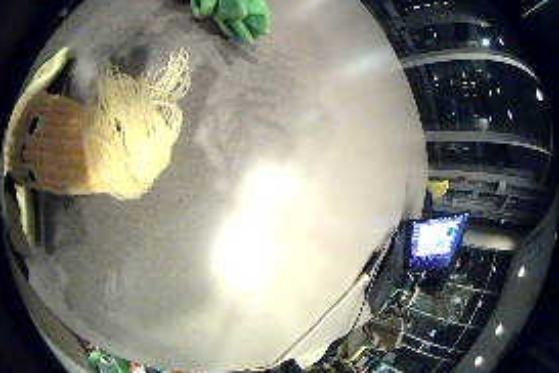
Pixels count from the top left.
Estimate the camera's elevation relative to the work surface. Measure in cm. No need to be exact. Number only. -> 12
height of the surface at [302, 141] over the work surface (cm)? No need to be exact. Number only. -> 0
